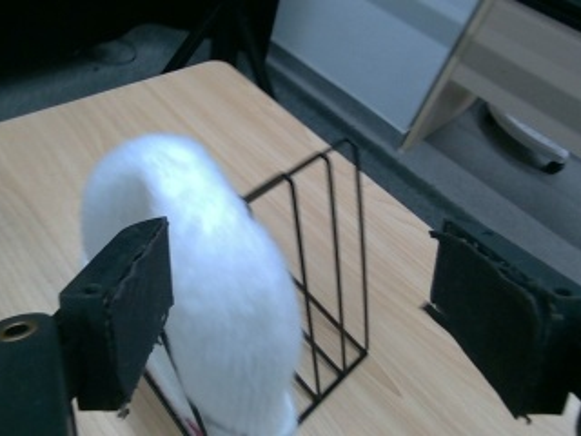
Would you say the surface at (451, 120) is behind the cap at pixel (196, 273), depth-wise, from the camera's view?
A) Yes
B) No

A

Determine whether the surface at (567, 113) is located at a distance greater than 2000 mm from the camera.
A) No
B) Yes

A

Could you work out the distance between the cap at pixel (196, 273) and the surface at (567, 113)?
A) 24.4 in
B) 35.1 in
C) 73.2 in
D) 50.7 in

D

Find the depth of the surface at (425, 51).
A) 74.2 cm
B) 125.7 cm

B

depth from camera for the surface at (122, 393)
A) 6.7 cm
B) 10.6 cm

A

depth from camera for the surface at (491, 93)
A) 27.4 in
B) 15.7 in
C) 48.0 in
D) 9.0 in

C

